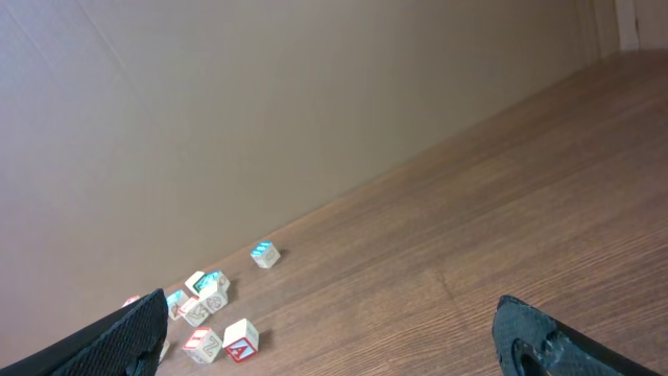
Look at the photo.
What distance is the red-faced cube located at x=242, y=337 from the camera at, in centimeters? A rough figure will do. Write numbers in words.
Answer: thirty-eight centimetres
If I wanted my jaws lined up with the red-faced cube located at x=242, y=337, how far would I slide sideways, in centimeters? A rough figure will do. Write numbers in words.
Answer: ten centimetres left
